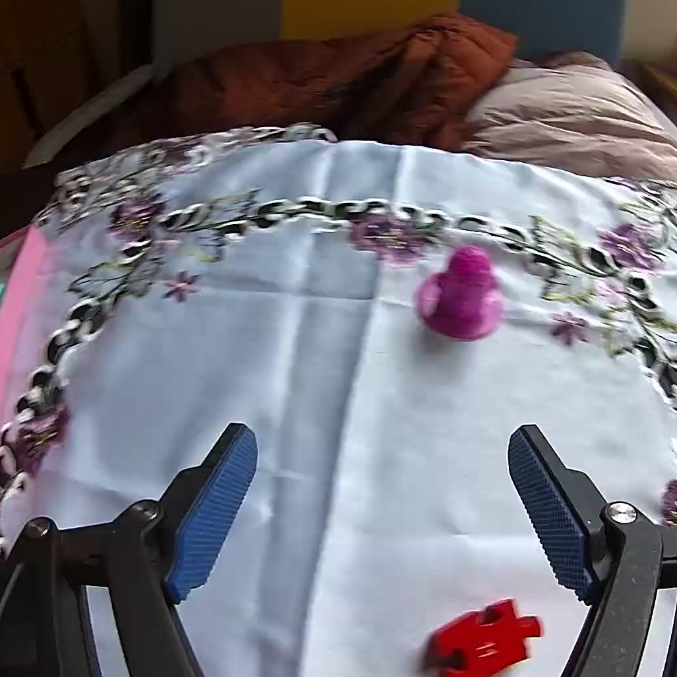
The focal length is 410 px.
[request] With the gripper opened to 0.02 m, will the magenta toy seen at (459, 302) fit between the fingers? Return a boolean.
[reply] False
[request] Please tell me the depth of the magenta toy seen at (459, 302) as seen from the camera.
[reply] It's 23.9 cm away.
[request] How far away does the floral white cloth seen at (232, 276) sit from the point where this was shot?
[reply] I'd estimate 26.7 cm.
